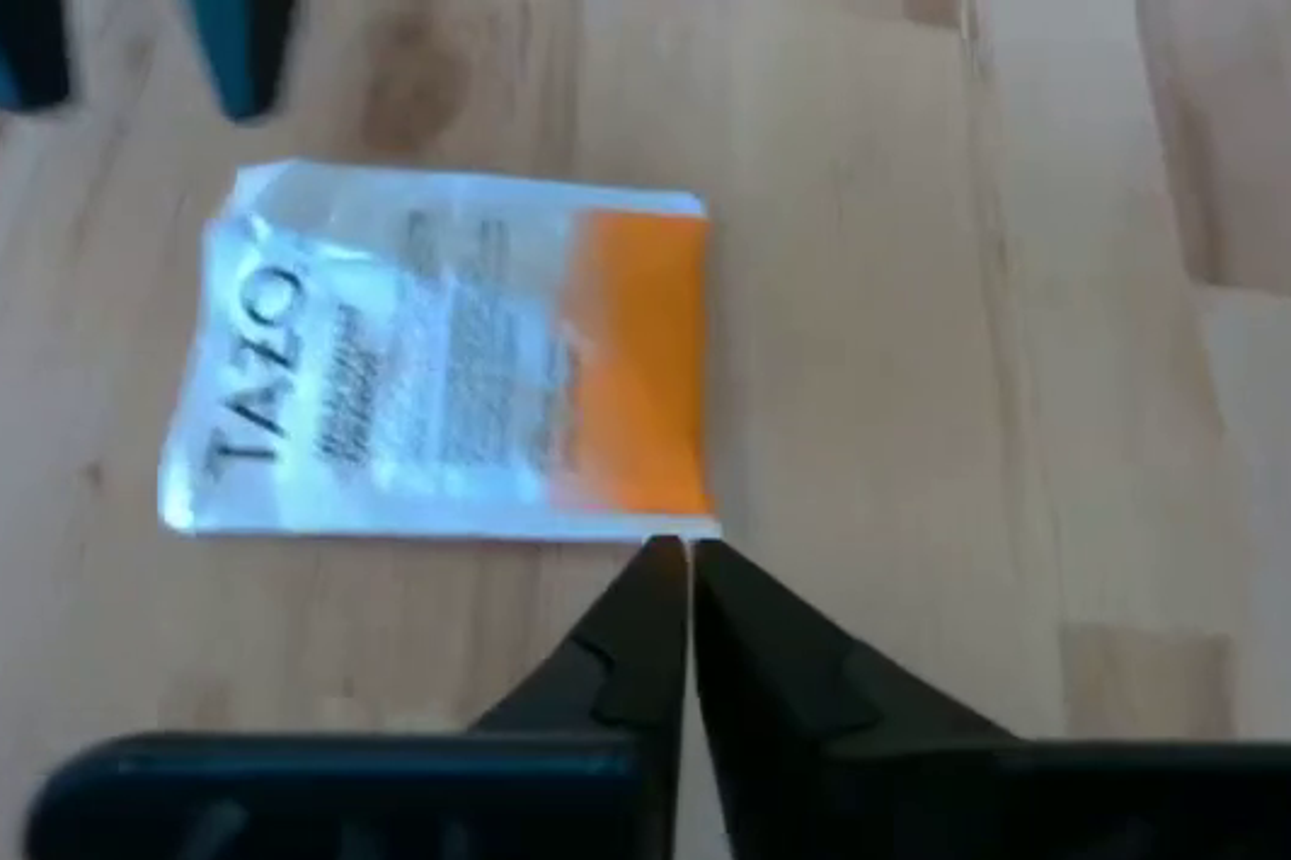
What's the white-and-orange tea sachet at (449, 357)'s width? roughly 0.082 m
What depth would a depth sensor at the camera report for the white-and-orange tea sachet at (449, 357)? roughly 0.127 m
